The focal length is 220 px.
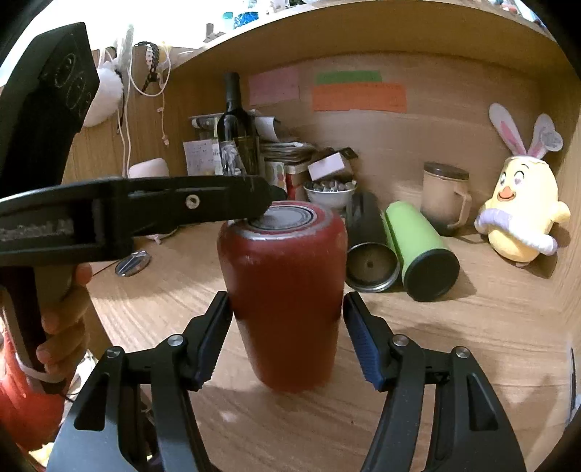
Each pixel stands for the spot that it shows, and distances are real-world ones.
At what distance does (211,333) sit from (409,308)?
0.203 m

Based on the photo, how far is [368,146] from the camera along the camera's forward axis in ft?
1.375

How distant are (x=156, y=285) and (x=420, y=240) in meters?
0.330

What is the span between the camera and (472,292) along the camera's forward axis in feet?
0.665

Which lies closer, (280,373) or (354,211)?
(280,373)

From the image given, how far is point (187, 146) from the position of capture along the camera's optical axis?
459mm

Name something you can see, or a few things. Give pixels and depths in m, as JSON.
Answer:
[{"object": "red cup", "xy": [287, 301], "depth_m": 0.088}, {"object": "wooden desk", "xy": [454, 341], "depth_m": 0.152}]

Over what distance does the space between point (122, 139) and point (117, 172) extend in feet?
0.229

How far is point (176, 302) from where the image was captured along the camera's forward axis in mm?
237

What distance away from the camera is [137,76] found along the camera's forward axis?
11.36 inches

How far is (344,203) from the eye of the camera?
0.420 m

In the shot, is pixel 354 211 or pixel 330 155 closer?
pixel 354 211

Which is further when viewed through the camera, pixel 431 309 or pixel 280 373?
pixel 431 309

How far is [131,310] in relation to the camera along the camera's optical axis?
8.68 inches

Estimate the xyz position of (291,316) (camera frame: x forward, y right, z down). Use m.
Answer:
(0.092, 0.002, 0.032)

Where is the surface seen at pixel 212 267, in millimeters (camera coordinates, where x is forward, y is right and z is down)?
(301, -104, 37)

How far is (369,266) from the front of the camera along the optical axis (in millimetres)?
229

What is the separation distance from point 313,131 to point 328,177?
0.136 meters
